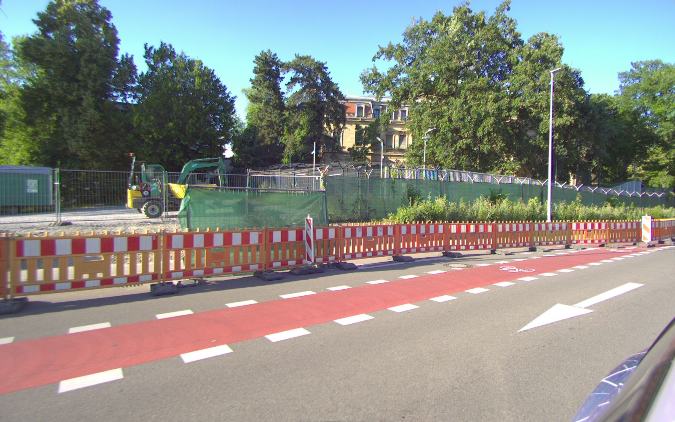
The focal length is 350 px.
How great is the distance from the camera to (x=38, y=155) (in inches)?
1051

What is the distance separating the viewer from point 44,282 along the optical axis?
6655mm

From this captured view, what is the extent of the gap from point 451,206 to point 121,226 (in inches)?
546

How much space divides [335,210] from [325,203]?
22.5 inches

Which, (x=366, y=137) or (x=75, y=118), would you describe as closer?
(x=75, y=118)

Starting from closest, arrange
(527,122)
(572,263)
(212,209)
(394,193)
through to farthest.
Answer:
(212,209), (572,263), (394,193), (527,122)

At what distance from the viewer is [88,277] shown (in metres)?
7.09

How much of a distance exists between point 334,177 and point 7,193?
70.4ft

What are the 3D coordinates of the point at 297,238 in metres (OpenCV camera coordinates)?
(-0.86, 0.72, 8.42)

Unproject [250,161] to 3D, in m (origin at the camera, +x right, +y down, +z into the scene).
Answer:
(-13.29, -6.95, 55.89)

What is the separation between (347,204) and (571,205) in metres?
15.7

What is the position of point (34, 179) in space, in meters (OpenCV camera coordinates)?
(-19.37, -1.72, 22.63)

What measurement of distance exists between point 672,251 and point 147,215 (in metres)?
20.7

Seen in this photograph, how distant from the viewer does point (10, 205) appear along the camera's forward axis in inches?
876

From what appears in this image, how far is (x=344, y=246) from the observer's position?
12.3 meters

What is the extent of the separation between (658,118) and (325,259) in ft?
177

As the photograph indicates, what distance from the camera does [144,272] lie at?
7.75 metres

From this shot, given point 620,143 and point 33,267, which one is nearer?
point 33,267

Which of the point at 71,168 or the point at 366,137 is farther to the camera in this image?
the point at 366,137

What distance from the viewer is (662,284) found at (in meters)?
6.91

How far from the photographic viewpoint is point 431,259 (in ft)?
33.9

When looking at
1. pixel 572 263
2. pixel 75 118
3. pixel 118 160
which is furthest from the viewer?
pixel 118 160

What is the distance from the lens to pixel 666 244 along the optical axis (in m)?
14.9
